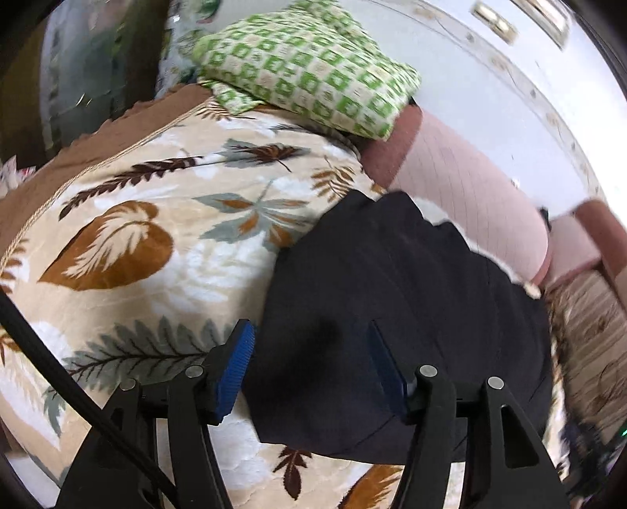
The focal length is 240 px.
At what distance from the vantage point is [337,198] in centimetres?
39.8

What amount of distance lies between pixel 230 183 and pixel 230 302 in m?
0.186

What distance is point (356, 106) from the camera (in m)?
0.382

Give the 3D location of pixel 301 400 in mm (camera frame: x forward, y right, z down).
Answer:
(120, -6, 79)

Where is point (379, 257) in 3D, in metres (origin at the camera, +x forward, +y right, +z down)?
(0.182, 0.052, -0.003)

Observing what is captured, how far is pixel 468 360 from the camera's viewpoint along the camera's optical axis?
0.495ft

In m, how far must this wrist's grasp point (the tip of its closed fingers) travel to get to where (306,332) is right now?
0.018

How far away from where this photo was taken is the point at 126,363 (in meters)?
0.133

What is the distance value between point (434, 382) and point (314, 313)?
0.318 feet

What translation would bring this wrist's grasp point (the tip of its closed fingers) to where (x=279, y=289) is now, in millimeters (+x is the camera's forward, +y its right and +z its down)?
(42, -24, -14)

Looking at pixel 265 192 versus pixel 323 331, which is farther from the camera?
pixel 265 192

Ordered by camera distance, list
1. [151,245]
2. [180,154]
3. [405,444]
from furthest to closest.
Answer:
[180,154], [151,245], [405,444]

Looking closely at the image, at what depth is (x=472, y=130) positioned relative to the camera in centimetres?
59.8

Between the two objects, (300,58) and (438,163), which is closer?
(300,58)

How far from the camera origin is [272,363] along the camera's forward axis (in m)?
0.137

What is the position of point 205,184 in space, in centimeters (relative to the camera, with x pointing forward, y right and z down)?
(29.5, -14.5, -10.4)

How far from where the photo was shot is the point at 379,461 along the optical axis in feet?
0.391

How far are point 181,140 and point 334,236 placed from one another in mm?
342

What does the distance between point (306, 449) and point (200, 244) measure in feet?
0.687

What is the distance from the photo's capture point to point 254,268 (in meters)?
0.241

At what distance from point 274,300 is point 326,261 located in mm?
48

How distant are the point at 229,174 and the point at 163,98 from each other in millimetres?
325

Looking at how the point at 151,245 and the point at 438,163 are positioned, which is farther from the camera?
the point at 438,163

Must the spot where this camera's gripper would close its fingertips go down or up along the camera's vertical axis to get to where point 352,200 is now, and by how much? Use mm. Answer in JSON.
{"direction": "up", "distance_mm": 96}

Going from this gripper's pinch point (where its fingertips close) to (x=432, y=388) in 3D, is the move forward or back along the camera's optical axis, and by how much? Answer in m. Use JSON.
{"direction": "back", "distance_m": 0.068}

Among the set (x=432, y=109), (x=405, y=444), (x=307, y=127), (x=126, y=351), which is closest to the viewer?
(x=405, y=444)

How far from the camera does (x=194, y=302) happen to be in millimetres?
192
